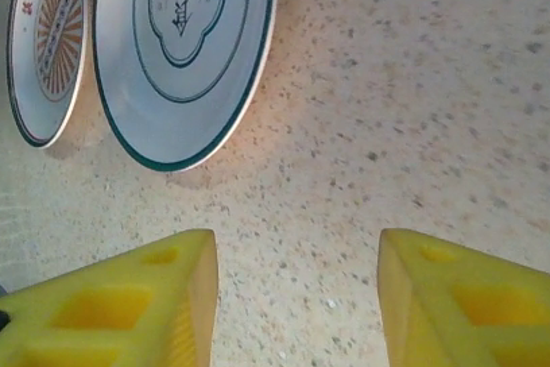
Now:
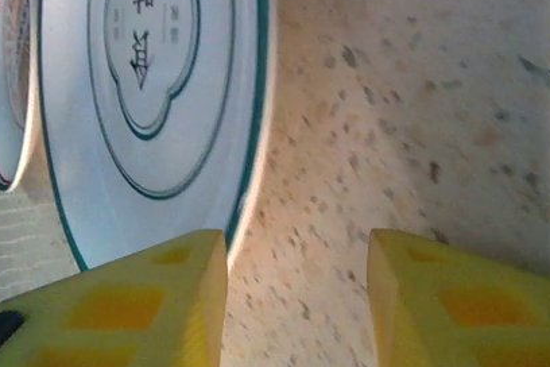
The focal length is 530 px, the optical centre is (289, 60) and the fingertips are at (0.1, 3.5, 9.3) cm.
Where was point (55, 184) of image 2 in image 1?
[108, 110]
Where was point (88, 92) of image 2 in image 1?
[133, 50]
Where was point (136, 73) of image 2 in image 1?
[177, 27]
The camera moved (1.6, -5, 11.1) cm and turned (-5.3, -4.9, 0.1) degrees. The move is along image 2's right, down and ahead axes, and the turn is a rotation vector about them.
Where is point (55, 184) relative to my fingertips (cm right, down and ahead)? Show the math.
Match in image 1: (108, 110)
Lens distortion: small
Without the rotation = (108, 110) rotated by (5.3, 4.9, -0.1) degrees = (158, 60)
Disparity in y = 60 - 184 = -124 px
Pixels from centre = 60 - 60 = 0 px
Depth = (focal length * move down - pixels from centre * move ahead) / disparity = (530 * (-5) - 0 * 11.1) / (-124) = (-2650 - 0) / (-124) = -2650 / (-124) = 21.4 cm
Right of the camera = (x - centre x) * depth / focal length = (55 - 289) * 21.4 / 530 = -9.4 cm
Down from the camera = (y - centre y) * depth / focal length = (184 - 60) * 21.4 / 530 = 5.0 cm
From the fingertips = (right, down, depth) - fingertips = (-9.4, 5.0, 21.4) - (0.1, 3.5, 9.3) = (-9.5, 1.5, 12.1) cm
Would the fingertips close on that exact spot? no
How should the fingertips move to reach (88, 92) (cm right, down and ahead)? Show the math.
Match in image 1: (133, 50)
Lens distortion: small
Without the rotation = (133, 50) rotated by (5.3, 4.9, -0.1) degrees = (180, 2)
Disparity in x = 180 - 88 = 92 px
Pixels from centre = 180 - 289 = -109 px
Depth = (focal length * move right - pixels from centre * move ahead) / disparity = (530 * 1.6 - (-109) * 11.1) / 92 = (848 - (-1209.9)) / 92 = 2057.9 / 92 = 22.4 cm
Right of the camera = (x - centre x) * depth / focal length = (88 - 289) * 22.4 / 530 = -8.5 cm
Down from the camera = (y - centre y) * depth / focal length = (92 - 60) * 22.4 / 530 = 1.4 cm
From the fingertips = (right, down, depth) - fingertips = (-8.5, 1.4, 22.4) - (0.1, 3.5, 9.3) = (-8.6, -2.1, 13.1) cm
Would the fingertips close on that exact spot? no
